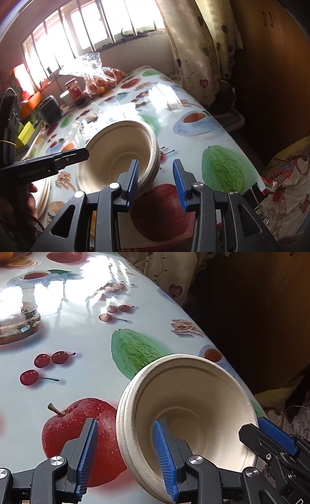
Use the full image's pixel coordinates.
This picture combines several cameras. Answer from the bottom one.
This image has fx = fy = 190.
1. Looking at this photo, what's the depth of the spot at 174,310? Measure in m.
~0.330 metres
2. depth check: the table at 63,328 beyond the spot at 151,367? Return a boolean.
true
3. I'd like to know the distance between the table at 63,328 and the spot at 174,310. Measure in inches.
~7.7 inches
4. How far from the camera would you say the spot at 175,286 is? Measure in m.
~0.540 metres
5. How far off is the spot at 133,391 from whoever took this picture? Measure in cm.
~13.5 centimetres
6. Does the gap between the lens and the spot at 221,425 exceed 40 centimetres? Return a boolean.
false
